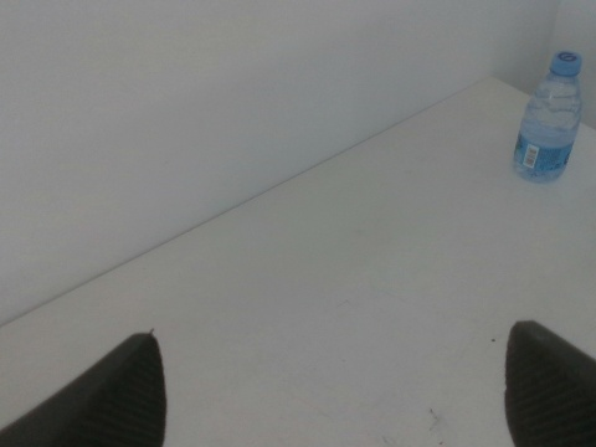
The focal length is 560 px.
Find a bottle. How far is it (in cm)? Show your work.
Location: (548, 118)
Edges: (536, 179), (568, 51)
Apparent span = sqrt((568 - 536)^2 + (179 - 51)^2) = 132 px
Physical span ≈ 15.7 cm
Distance = focal length * physical span / apparent span = 560 * 15.7 / 132 = 66.6 cm
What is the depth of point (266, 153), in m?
0.721
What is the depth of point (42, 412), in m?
0.086
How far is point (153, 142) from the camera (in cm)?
60.5
